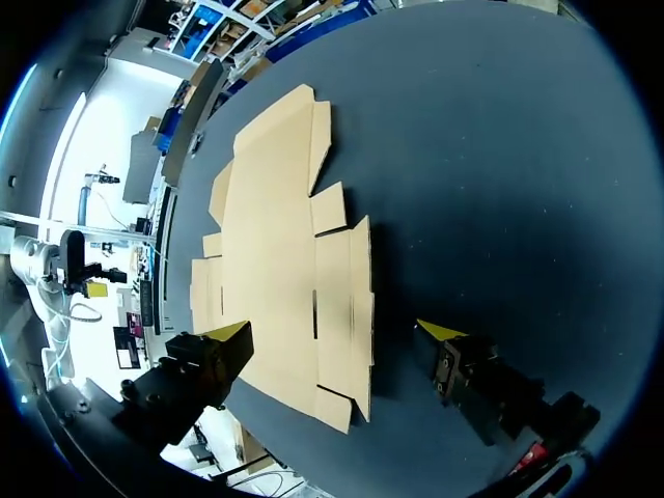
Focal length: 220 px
- Need depth of the point at column 349, row 342 from the camera.
- About 0.163 meters from the camera.
- Does the point at column 435, row 166 appear deeper in the image than the point at column 288, row 67? Reply YES or NO.
- NO
- The point at column 330, row 295 — depth?
- The camera is 0.180 meters from the point at column 330, row 295.
